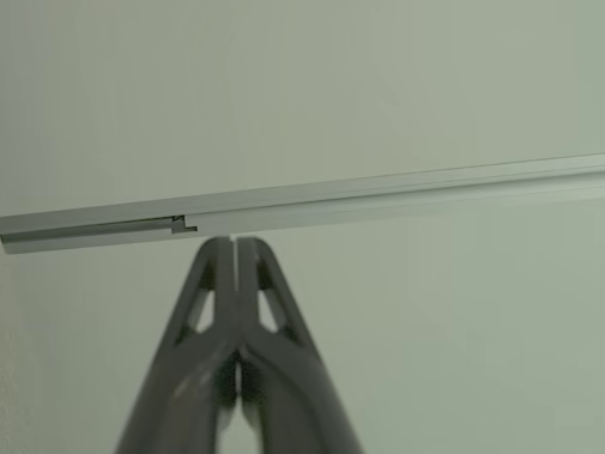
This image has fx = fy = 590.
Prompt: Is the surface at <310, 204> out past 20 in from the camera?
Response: yes

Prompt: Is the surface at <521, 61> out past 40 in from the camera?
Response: no

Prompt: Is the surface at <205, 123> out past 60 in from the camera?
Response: no

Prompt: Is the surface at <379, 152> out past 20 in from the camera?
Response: yes

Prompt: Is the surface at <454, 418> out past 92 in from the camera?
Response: no

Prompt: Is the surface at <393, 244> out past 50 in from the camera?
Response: no

